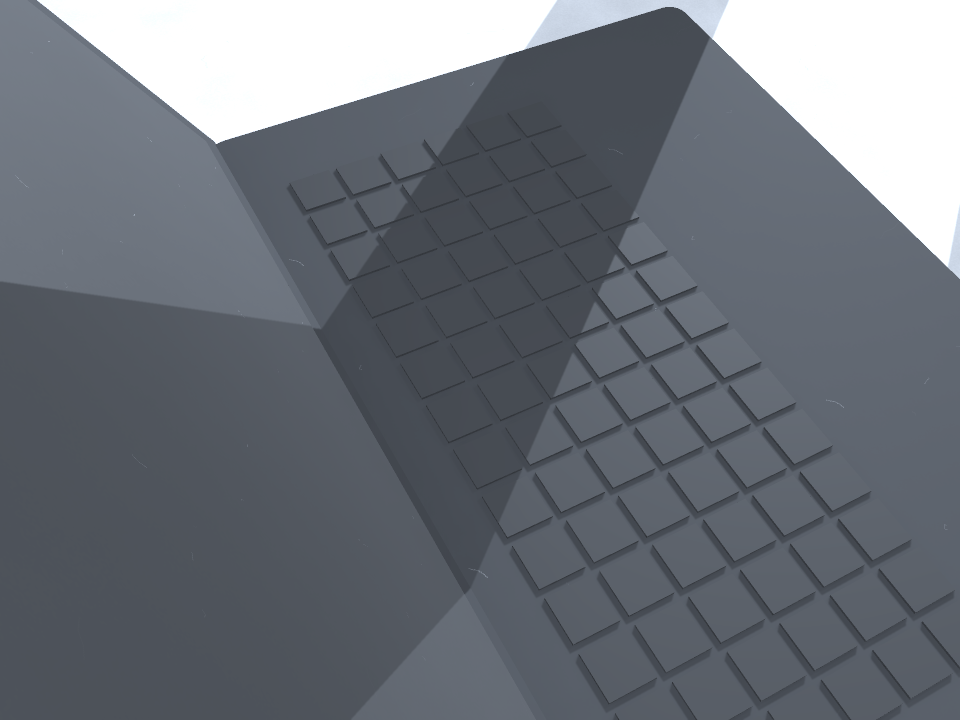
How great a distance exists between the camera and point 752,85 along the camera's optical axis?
0.467 m

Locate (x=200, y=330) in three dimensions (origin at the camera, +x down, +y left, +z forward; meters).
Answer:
(-0.007, 0.070, 0.273)

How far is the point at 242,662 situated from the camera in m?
0.184

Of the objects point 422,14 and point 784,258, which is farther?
point 422,14

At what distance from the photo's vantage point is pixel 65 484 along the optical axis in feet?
0.574

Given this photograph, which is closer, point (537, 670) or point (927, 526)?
point (537, 670)

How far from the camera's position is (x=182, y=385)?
0.241 m

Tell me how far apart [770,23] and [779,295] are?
0.594 ft

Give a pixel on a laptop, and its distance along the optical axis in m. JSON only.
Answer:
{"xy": [467, 401], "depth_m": 0.359}

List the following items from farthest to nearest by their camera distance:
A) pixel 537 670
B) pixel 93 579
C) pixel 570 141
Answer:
pixel 570 141 > pixel 537 670 > pixel 93 579

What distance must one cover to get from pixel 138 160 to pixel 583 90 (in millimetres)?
203

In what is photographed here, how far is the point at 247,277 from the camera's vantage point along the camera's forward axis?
1.115 feet

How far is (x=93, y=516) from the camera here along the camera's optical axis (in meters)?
0.176

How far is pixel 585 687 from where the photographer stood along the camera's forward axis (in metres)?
0.304

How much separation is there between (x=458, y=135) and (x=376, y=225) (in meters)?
0.059

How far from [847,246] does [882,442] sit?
0.288 feet

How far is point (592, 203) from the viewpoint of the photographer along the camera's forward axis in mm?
417

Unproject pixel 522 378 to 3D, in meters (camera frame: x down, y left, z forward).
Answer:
(0.006, -0.014, 0.366)
